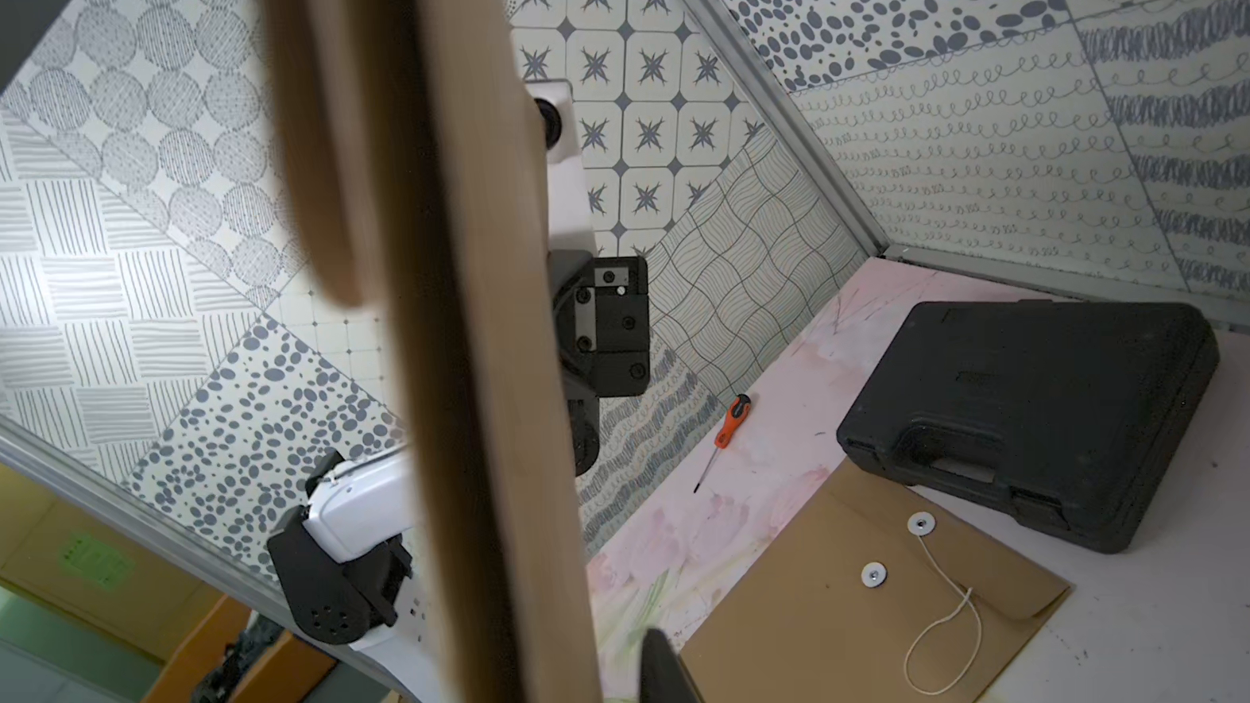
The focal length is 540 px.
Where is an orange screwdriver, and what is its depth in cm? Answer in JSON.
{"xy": [742, 402], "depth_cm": 80.0}
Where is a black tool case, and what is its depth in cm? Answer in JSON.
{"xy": [1023, 405], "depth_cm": 44.7}
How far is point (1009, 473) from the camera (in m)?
0.422
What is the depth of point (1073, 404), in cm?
41.8
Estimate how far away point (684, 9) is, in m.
0.715
